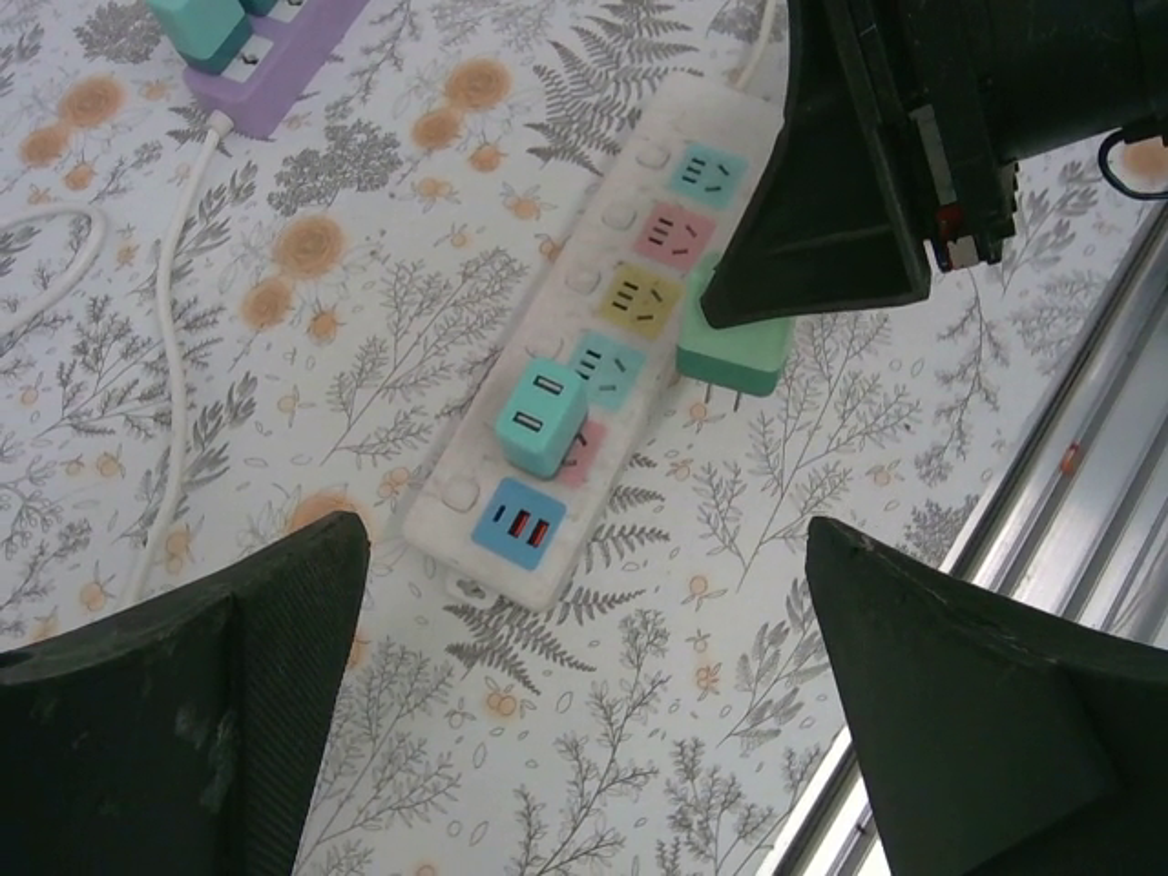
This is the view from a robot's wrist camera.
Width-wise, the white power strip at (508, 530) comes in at 3.1 inches.
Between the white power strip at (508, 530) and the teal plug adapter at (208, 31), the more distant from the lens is the teal plug adapter.
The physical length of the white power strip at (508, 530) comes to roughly 12.2 inches.
